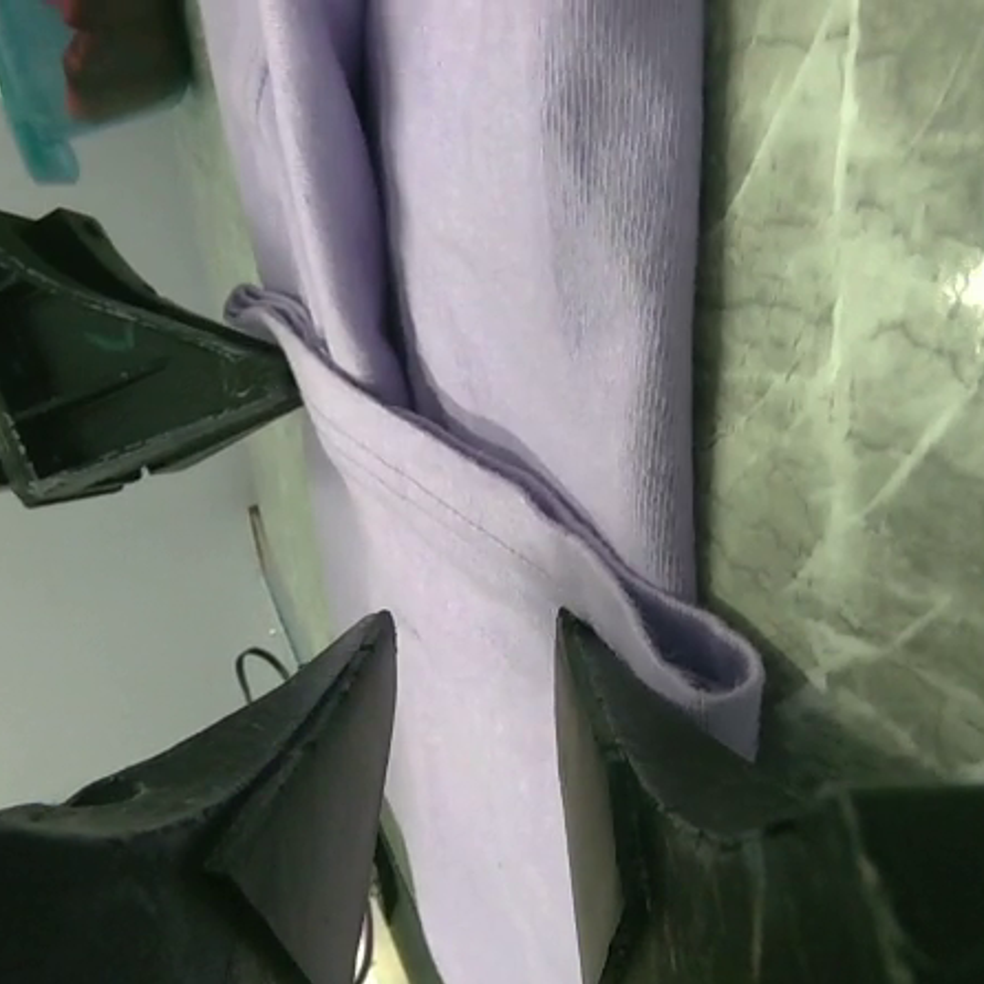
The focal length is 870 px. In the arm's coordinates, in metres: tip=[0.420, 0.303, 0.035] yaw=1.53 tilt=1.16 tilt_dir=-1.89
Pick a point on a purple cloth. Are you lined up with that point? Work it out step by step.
Purple cloth: pixel (471, 170)
Going straight down, the gripper lands at: (529, 616)
Offset right in the image ≈ -0.016 m
Offset up in the image ≈ 0.071 m
Image right, in the arm's axes = (cos(yaw), sin(yaw)) = (cos(1.53), sin(1.53)) = (0.041, 0.999)
Image up, in the arm's axes = (-sin(yaw), cos(yaw)) = (-0.999, 0.041)
Move = offset right × image right + offset up × image up = -0.016 × (0.041, 0.999) + 0.071 × (-0.999, 0.041) = (-0.072, -0.013) m
Goal = tip + move = (0.420, 0.303) + (-0.072, -0.013) = (0.348, 0.290) m
Distance to move = √((-0.072)² + (-0.013)²) = 0.073 m
Lined up (within 0.02 m)? 0.073 ≥ 0.02, so no
